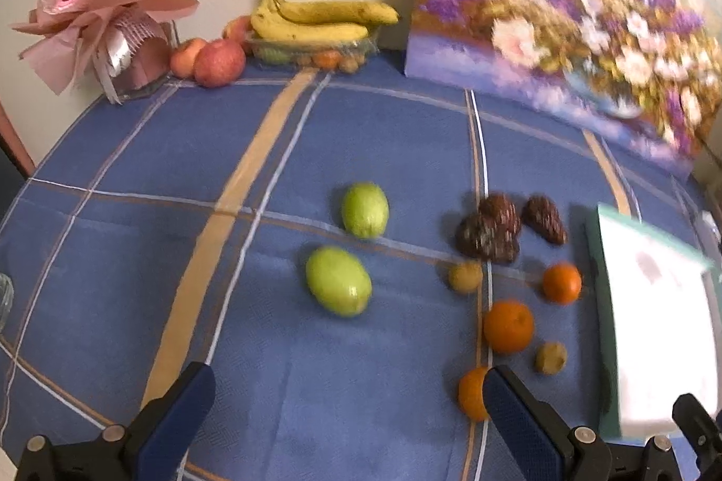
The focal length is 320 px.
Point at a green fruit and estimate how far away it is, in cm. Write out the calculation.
Position in the image: (336, 276)
Opposite edges: (316, 251), (361, 311)
Size in the image = sqrt((361 - 316)**2 + (311 - 251)**2) = 75 px
Physical size ~ 5.2 cm
Distance from the camera = focal length * physical size / size in the image = 320 * 5.2 / 75 = 22.2 cm
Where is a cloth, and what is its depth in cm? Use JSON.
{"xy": [336, 460], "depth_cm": 18.2}
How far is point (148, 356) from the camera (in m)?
0.208
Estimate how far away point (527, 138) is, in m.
0.337
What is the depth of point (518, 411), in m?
0.078
